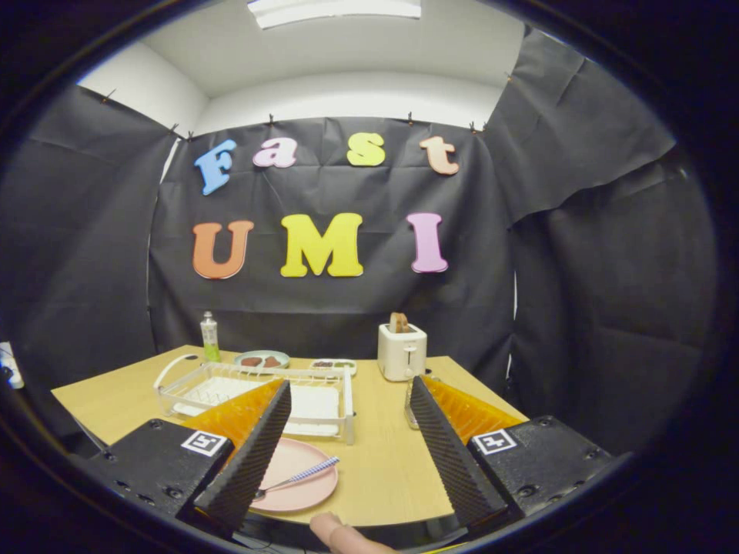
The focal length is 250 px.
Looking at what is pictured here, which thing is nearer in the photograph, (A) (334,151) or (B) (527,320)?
(B) (527,320)

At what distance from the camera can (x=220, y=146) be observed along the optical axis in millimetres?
991

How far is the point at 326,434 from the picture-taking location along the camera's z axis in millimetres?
351

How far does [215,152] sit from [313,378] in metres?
1.35

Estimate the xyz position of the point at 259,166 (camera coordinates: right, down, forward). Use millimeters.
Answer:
(-530, -629, 1014)

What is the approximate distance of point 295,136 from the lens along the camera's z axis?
105.3cm

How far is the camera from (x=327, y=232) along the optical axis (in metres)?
1.02

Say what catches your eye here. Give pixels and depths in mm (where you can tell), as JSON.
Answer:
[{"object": "bottle", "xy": [210, 337], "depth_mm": 698}, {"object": "small basket", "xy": [410, 404]}, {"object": "white toaster", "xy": [402, 351], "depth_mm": 660}, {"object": "white wire dish rack", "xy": [314, 405]}, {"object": "wooden table", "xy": [384, 461], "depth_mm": 281}, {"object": "pink plate", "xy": [295, 485]}]

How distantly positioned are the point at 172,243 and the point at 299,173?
0.73 metres

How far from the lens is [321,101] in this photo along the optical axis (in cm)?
110.3

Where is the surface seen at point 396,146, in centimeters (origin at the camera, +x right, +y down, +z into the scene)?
(14.7, -76.6, 110.0)

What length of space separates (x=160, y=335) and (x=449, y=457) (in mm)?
1335

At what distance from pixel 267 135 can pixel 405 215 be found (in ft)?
2.93

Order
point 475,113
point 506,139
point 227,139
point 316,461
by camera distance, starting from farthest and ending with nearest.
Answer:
point 475,113
point 227,139
point 506,139
point 316,461

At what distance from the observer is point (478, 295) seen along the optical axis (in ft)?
3.35

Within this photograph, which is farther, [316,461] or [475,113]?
[475,113]

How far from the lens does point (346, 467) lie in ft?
0.85

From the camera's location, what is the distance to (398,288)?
3.300ft
